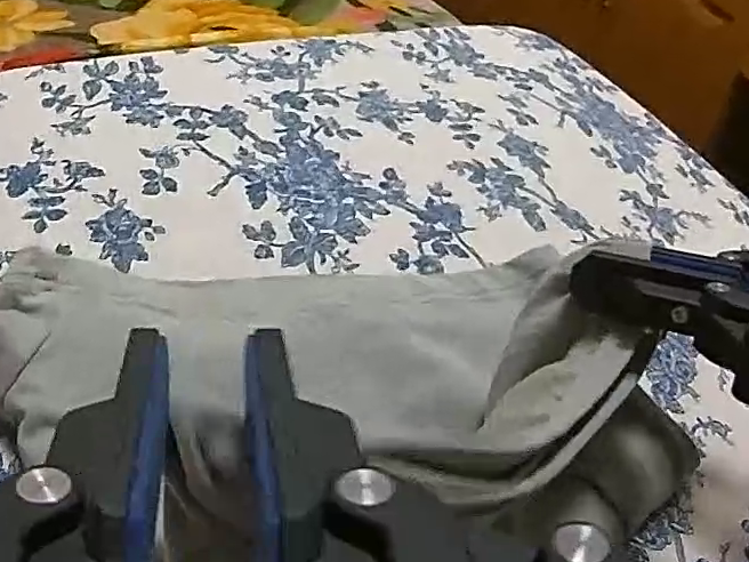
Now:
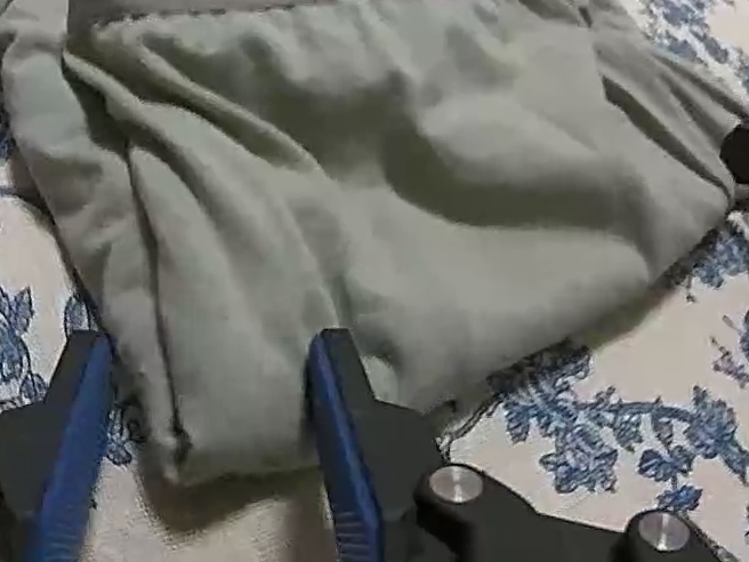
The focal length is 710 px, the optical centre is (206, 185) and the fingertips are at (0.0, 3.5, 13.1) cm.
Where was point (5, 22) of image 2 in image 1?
[15, 396]
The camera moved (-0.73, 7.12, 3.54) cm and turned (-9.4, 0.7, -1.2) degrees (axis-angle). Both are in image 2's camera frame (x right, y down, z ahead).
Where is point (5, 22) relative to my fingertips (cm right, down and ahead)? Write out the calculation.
Same point in image 1: (15, 396)
Lens distortion: too large to triangulate
Depth by eye ≈ 17.5 cm
Right of the camera ≈ -5.2 cm
Down from the camera ≈ -4.2 cm
From the fingertips = (right, down, depth) − fingertips = (-5.2, -4.2, 17.5) − (0.0, 3.5, 13.1) = (-5.2, -7.7, 4.4) cm
Would the fingertips close on that exact spot? no
